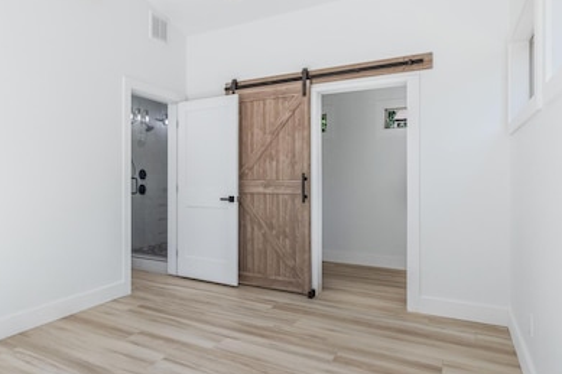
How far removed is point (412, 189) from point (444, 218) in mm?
361

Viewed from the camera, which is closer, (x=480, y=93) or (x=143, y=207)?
(x=480, y=93)

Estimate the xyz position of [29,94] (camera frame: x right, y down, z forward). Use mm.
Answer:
(-2058, -757, 2967)

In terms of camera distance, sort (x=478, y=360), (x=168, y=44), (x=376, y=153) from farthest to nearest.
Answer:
1. (x=376, y=153)
2. (x=168, y=44)
3. (x=478, y=360)

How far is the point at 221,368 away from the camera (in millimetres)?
2558

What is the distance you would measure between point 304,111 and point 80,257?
268cm

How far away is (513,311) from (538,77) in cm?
188

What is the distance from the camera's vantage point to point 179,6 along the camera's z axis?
4.35 m

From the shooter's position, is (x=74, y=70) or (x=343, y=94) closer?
(x=74, y=70)

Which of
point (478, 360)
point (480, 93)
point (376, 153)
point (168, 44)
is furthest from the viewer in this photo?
point (376, 153)

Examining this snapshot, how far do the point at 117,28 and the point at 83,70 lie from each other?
2.19ft

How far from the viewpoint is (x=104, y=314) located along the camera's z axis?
3416 millimetres

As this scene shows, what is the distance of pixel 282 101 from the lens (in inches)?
173

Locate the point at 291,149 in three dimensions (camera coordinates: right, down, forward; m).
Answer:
(0.07, -0.41, 4.37)

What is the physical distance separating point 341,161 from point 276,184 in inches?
74.8

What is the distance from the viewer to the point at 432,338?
10.8 ft

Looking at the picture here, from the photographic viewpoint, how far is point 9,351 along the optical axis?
2.60m

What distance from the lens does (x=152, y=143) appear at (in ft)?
20.1

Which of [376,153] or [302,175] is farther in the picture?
[376,153]

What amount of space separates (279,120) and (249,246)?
4.79ft

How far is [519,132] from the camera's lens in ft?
10.3

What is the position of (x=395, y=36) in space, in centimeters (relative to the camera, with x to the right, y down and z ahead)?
(104, -143, 399)

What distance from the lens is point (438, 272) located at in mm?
3863
